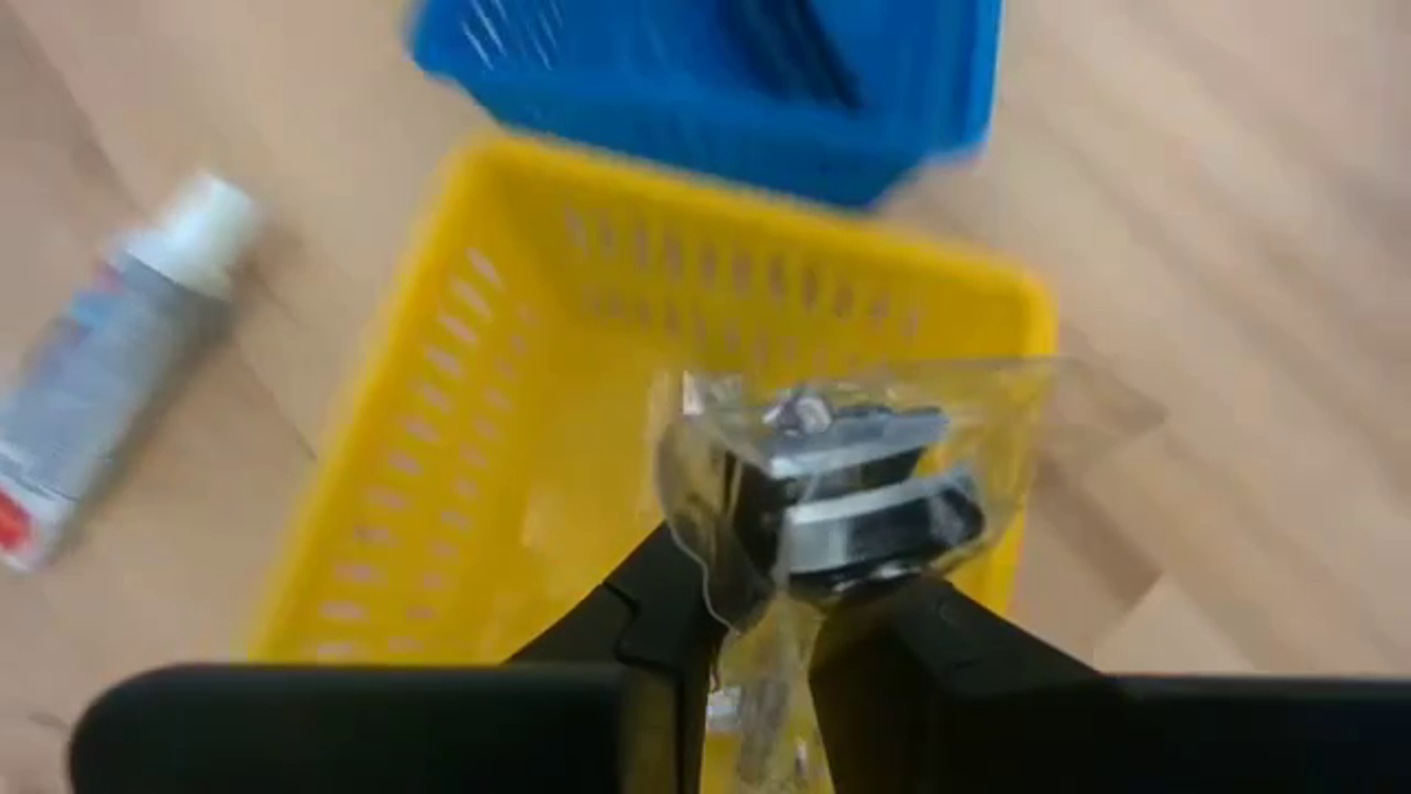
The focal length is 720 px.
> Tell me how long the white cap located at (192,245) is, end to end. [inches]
close to 1.1 in
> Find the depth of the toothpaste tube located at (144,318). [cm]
Roughly 16.9 cm from the viewpoint.
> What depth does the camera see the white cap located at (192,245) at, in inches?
Close to 6.8 in.
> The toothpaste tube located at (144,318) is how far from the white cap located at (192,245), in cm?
Just about 2.1 cm.
